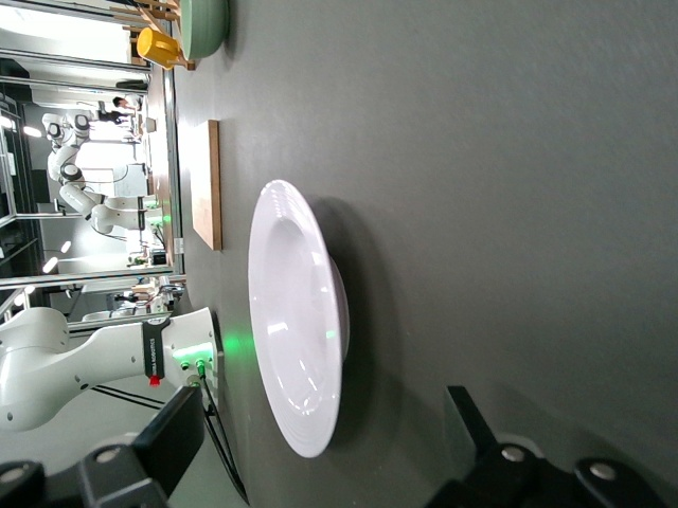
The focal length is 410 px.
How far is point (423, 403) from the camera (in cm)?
22.9
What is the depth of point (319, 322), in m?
0.32
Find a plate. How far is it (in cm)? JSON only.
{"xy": [298, 296], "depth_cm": 36.5}
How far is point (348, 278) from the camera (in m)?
0.30
